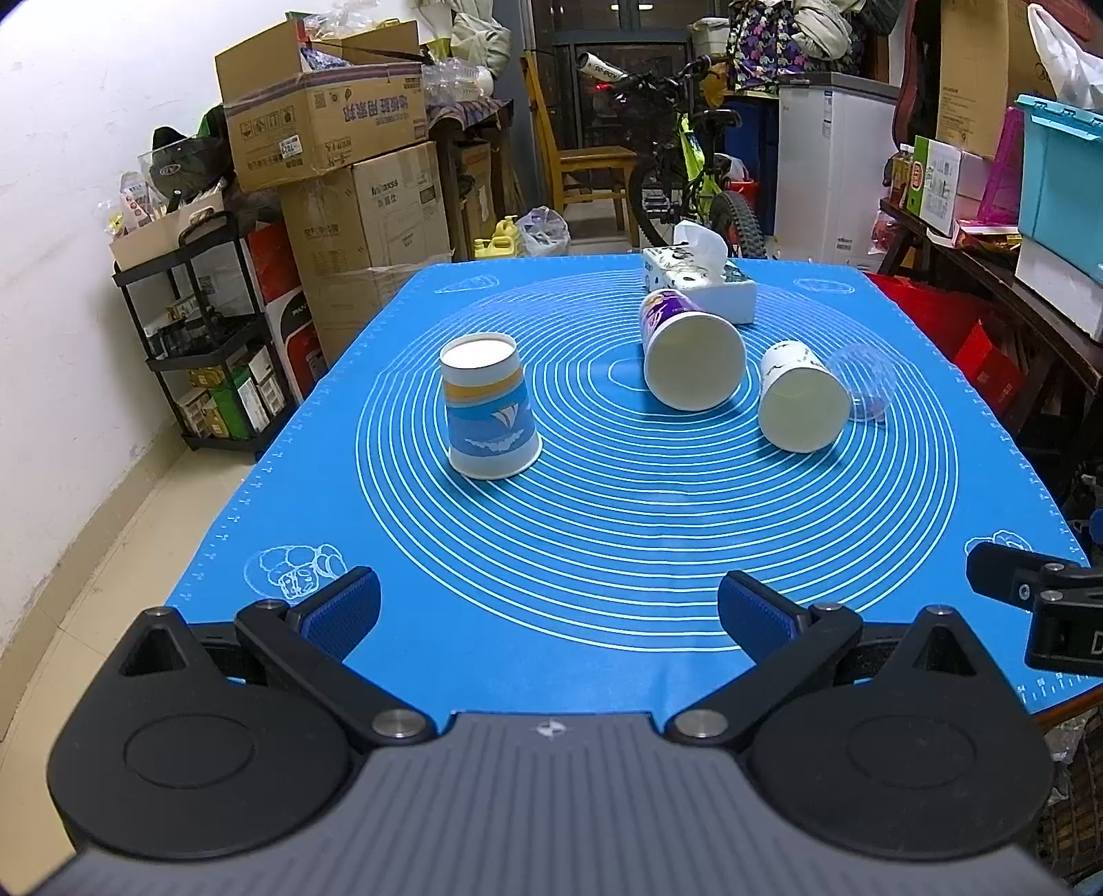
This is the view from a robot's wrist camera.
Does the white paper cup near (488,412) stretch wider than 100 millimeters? No
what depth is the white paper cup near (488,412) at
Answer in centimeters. 33.1 centimeters
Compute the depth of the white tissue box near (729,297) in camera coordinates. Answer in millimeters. 494 millimeters
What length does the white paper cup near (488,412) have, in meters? 0.101 meters
